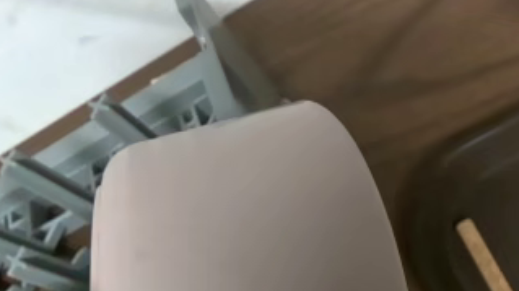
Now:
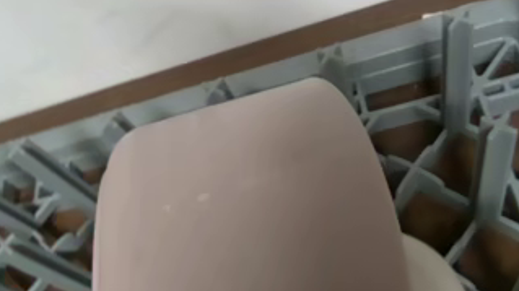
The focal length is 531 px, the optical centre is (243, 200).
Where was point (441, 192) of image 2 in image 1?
hidden
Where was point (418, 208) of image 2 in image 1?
hidden
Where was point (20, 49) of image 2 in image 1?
out of view
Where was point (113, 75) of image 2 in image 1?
out of view
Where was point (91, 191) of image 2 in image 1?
out of view
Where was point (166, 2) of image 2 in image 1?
out of view
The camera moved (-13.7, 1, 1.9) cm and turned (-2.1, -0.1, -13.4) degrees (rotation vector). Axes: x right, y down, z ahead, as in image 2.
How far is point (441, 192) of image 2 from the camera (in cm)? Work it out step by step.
Match in image 1: hidden, so can't triangulate
Estimated depth ≈ 25.9 cm
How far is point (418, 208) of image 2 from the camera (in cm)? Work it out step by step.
Match in image 1: hidden, so can't triangulate
Estimated depth ≈ 26.8 cm
